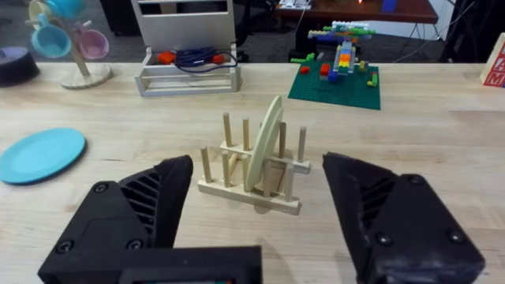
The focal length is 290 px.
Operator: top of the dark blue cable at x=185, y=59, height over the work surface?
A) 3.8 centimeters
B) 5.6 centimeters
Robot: B) 5.6 centimeters
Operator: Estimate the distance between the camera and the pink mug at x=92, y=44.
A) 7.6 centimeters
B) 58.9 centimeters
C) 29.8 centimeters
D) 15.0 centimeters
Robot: B) 58.9 centimeters
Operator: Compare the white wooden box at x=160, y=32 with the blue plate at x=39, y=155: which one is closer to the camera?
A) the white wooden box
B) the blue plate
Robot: B) the blue plate
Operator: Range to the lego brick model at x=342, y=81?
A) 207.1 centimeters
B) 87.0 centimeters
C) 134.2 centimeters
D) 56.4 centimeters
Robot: D) 56.4 centimeters
